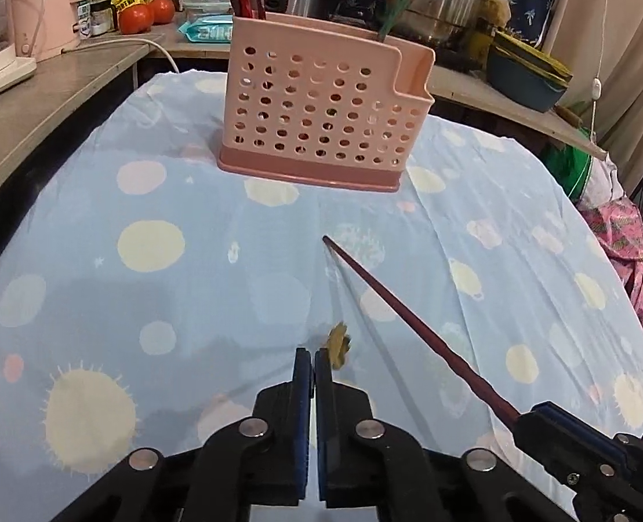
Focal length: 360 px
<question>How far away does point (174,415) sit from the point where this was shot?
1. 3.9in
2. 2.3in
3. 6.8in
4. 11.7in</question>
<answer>3</answer>
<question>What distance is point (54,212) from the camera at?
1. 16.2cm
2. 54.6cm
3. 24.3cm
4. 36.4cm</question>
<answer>3</answer>
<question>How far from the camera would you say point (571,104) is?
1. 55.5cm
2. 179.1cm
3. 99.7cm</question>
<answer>3</answer>
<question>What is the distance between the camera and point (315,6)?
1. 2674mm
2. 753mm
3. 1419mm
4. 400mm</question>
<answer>2</answer>
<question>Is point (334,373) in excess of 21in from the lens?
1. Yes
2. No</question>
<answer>2</answer>
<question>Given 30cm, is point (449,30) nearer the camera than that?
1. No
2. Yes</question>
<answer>1</answer>
